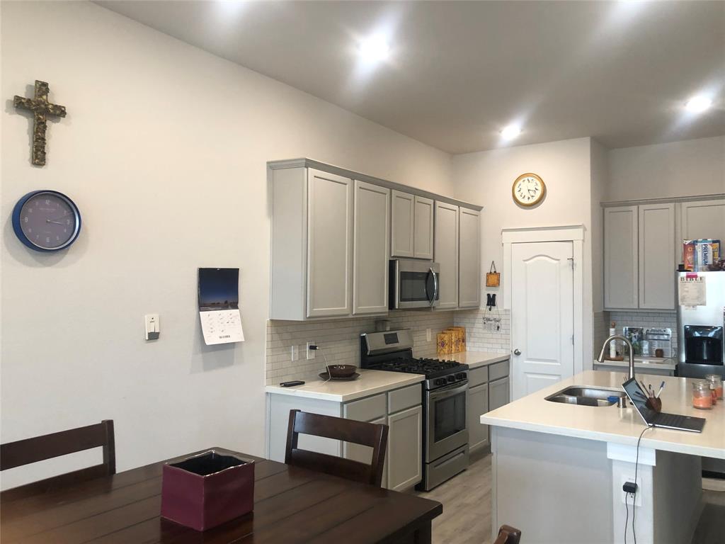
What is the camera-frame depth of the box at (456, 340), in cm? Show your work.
Opposite edges: (455, 326), (461, 352)
Actual size across the line of sight ≈ 29.0 cm
Size in the image = √((461 - 455)² + (352 - 326)²) = 27 px
Focal length ≈ 590 px
Distance = focal length × actual size / size in the image = 590 × 29.0 / 27 = 633.7 cm
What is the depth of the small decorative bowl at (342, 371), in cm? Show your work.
Opposite edges: (326, 371), (357, 371)
Actual size across the line of sight ≈ 22.8 cm
Size in the image = 357 - 326 = 31 px
Distance = focal length × actual size / size in the image = 590 × 22.8 / 31 = 433.9 cm
